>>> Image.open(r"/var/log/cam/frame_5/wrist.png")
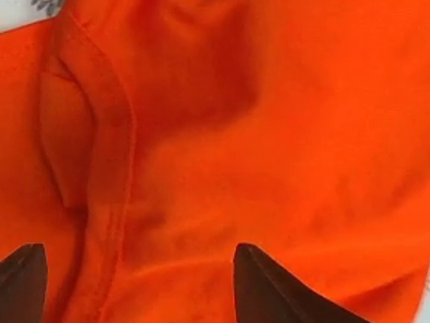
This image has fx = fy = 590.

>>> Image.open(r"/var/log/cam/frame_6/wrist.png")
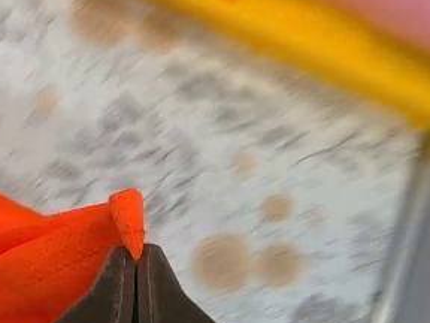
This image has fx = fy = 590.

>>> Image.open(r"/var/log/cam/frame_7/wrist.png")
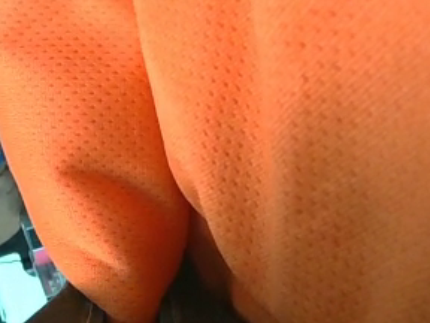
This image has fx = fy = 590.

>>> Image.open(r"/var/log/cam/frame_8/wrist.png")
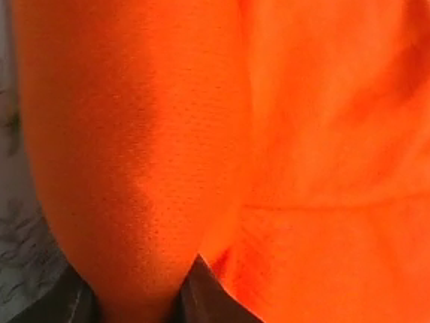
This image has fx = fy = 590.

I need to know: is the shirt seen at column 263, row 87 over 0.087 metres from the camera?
yes
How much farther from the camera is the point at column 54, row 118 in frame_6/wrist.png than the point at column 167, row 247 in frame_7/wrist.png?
0.269 metres
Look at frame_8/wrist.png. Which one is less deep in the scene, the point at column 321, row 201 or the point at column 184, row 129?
the point at column 184, row 129
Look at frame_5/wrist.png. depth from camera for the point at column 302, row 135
0.212 metres
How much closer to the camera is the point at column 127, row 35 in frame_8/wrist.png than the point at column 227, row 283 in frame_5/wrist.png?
0.122 metres
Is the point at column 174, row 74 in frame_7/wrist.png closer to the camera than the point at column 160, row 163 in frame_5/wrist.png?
yes
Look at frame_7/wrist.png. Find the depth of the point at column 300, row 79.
0.081 metres
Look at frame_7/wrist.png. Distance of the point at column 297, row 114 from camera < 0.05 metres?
no
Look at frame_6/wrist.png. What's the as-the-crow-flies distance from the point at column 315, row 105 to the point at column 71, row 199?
0.184 metres
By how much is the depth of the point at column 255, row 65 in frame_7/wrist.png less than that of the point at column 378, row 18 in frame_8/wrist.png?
0.115 metres
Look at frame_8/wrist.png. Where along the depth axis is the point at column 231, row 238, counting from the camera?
0.173 metres
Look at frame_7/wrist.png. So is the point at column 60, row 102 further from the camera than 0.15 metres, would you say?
no
